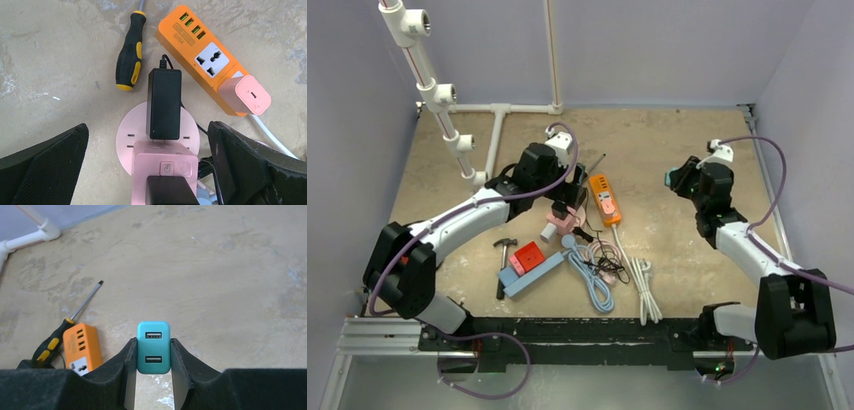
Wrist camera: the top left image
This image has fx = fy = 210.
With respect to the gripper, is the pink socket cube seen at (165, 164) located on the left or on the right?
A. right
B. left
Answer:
A. right
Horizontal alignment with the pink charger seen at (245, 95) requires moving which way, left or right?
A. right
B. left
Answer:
A. right
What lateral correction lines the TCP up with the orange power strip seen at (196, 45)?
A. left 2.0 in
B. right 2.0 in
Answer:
B. right 2.0 in
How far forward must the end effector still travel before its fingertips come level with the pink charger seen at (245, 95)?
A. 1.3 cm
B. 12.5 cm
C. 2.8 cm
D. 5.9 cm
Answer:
D. 5.9 cm
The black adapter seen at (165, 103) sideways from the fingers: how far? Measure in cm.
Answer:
Right 1.1 cm
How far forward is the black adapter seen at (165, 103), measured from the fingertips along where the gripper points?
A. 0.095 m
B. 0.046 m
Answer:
B. 0.046 m
